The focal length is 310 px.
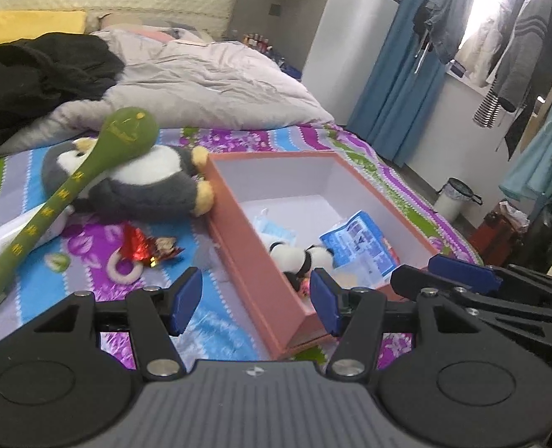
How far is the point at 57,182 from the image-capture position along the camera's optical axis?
42.0 centimetres

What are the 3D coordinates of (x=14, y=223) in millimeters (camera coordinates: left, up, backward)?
(391, -7, -350)

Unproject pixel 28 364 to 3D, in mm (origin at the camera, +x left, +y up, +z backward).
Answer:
(54, -33, -48)

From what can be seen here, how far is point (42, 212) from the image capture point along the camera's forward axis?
1.192 ft

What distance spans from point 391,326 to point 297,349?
33.0 cm

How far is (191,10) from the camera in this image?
1.60 m

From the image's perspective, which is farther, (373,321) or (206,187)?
(206,187)

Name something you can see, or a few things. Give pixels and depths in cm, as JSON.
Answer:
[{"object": "blue packet", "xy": [362, 240], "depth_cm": 56.0}, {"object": "orange box", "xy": [253, 270], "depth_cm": 42.5}, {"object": "bin", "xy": [454, 198], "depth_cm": 195.9}, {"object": "long green plush mallet", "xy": [65, 194], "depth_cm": 38.9}, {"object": "small panda plush", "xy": [301, 259], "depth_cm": 48.9}, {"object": "red foil wrapper", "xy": [142, 244], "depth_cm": 45.3}]

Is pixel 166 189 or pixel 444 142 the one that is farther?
pixel 444 142

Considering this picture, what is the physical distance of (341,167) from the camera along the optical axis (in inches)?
26.74

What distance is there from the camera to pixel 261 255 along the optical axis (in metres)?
0.40

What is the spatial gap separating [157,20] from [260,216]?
5.458 feet

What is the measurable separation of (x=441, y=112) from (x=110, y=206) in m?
2.42

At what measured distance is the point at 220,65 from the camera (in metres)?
1.14

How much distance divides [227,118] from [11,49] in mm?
609

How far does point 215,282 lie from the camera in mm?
478

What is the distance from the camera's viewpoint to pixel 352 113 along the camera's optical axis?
8.293ft

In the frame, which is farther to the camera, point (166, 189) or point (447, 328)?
point (166, 189)
